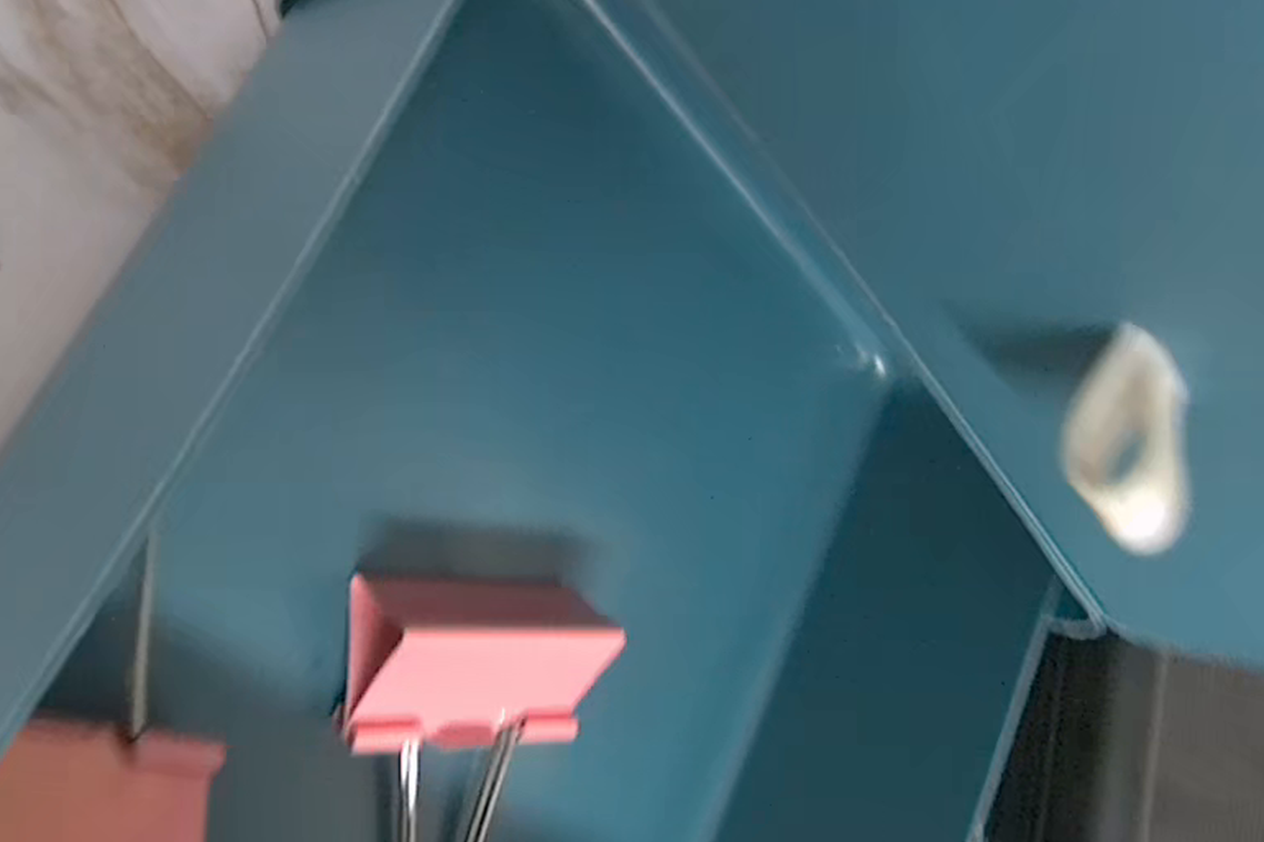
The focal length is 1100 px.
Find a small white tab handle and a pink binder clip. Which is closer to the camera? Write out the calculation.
Small white tab handle: pixel (1126, 411), depth ≈ 13.6 cm
Pink binder clip: pixel (470, 663), depth ≈ 19.1 cm
Comparison: 13.6 < 19.1
Closer to the camera: small white tab handle
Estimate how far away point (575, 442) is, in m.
0.226
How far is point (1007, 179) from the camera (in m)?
0.126
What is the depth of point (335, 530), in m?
0.194
